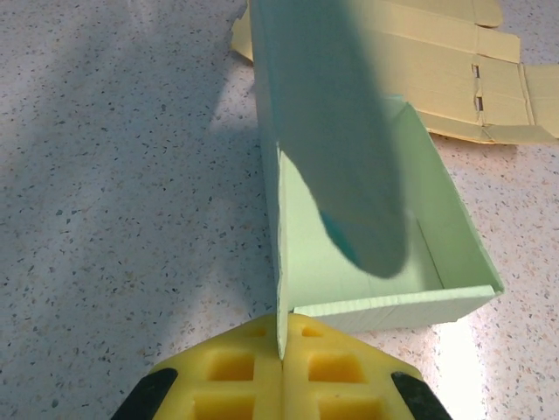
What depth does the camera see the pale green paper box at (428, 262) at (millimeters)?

209

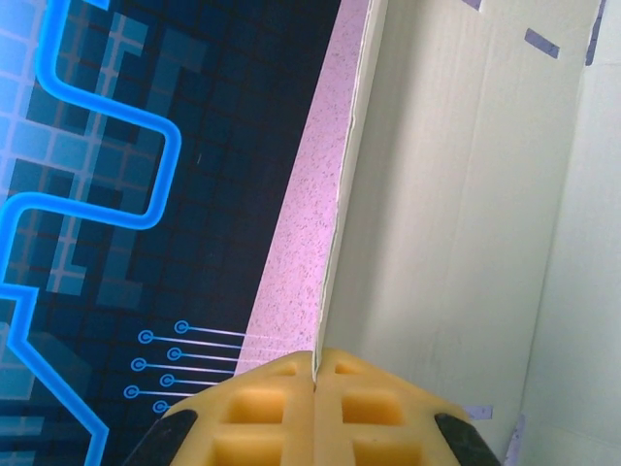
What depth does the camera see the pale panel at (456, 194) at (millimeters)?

136

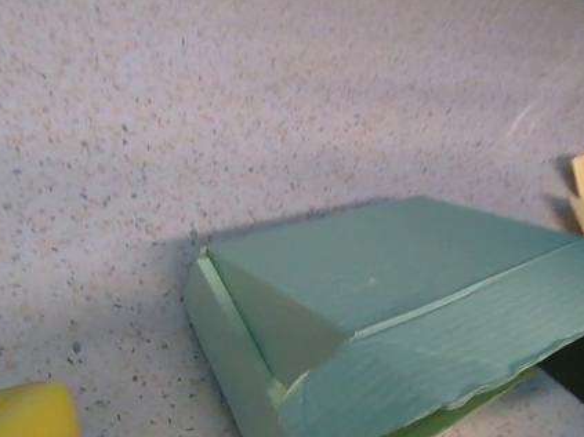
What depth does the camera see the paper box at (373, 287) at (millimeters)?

195

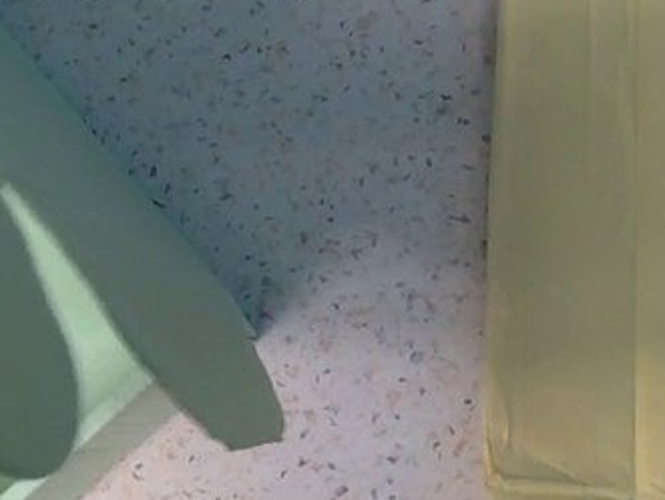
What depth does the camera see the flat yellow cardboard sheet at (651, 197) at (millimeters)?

207

